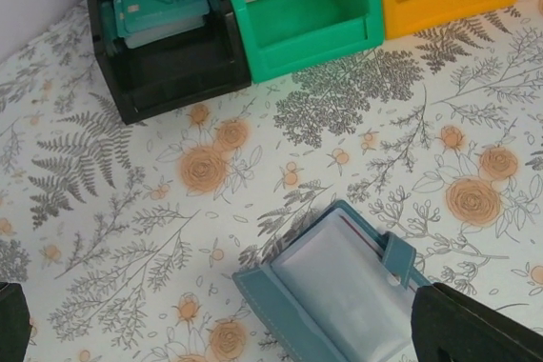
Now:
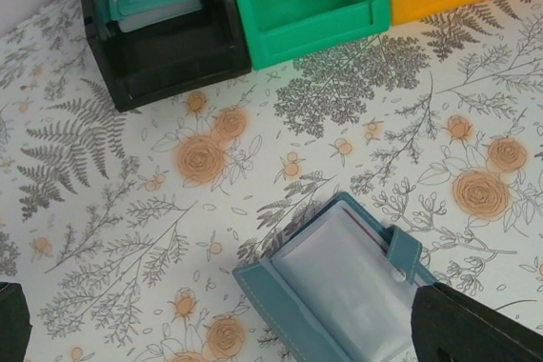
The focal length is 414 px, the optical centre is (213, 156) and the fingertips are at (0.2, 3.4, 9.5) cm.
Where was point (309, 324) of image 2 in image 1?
[307, 327]
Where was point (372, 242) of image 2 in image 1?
[368, 248]
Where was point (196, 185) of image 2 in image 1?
[199, 194]
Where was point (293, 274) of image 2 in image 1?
[292, 279]
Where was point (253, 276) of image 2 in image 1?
[253, 281]
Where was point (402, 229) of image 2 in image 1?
[397, 235]
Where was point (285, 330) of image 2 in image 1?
[283, 332]
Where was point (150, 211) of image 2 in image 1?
[155, 219]
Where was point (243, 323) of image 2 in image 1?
[244, 326]
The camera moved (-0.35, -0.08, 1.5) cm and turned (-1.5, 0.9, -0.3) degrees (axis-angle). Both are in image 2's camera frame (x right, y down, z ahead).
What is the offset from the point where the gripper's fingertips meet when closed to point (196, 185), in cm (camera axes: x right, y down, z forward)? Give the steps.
Match in image 1: (199, 194)
Lens distortion: small
Without the rotation = (199, 194) rotated by (1.5, -0.9, 0.3) degrees = (192, 183)
Disparity in x = 192 - 196 = -4 px, too small to triangulate
Depth by eye: about 34.7 cm
Right of the camera = (x - centre x) * depth / focal length = (196 - 213) * 34.7 / 414 = -1.4 cm
Down from the camera = (y - centre y) * depth / focal length = (185 - 156) * 34.7 / 414 = 2.4 cm
Offset = (right, down, depth) - fingertips = (-1.4, 2.4, 34.7) - (0.2, 3.4, 9.5) = (-1.6, -1.0, 25.2) cm
Between the fingers? no
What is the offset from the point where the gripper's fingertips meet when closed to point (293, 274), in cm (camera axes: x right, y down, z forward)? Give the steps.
Match in image 1: (292, 279)
Lens distortion: small
Without the rotation = (292, 279) rotated by (1.5, -0.9, 0.3) degrees = (284, 267)
Disparity in x = 284 - 293 = -9 px, too small to triangulate
Depth by eye: about 29.6 cm
Right of the camera = (x - centre x) * depth / focal length = (293 - 213) * 29.6 / 414 = 5.7 cm
Down from the camera = (y - centre y) * depth / focal length = (274 - 156) * 29.6 / 414 = 8.4 cm
Offset = (right, down, depth) - fingertips = (5.7, 8.4, 29.6) - (0.2, 3.4, 9.5) = (5.5, 5.0, 20.1) cm
Between the fingers? no
